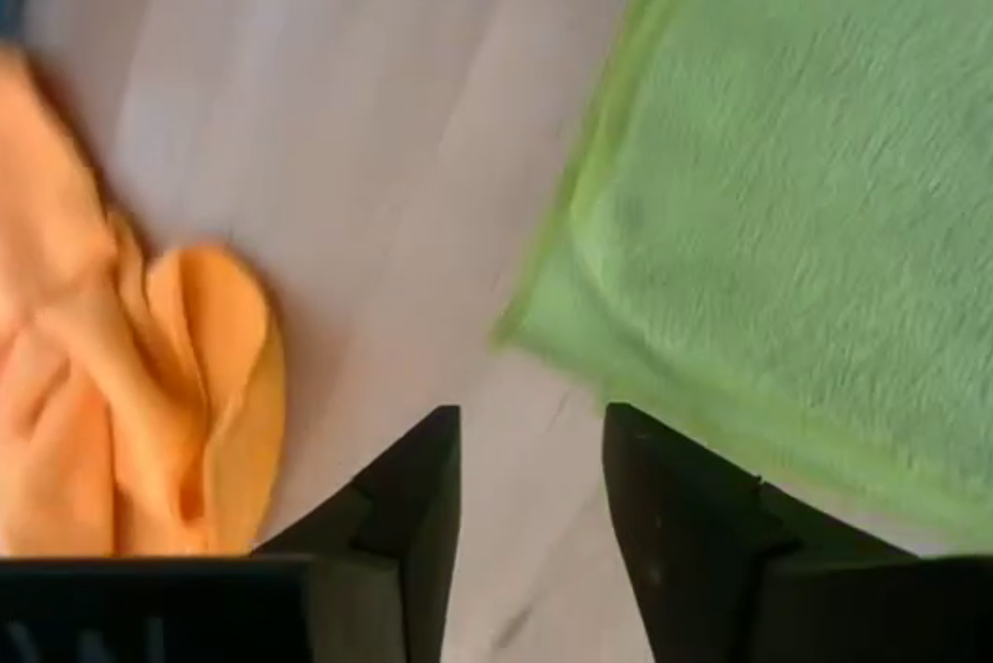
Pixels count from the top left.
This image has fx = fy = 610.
**Forward gap along the gripper's pointing direction between gripper tips and the orange towel seen at (102, 354)?**
0.117 metres forward.

**Give the along-axis distance from the fingertip plane to the fluffy lime green microfiber towel seen at (794, 280).**
0.052 metres or so.

**Does reaching the fluffy lime green microfiber towel seen at (794, 280) mean moving the hand left or right?**
Easy: right.

**Does the orange towel seen at (102, 354) lie on the left-hand or right-hand side of the gripper?**
Left for the orange towel seen at (102, 354).

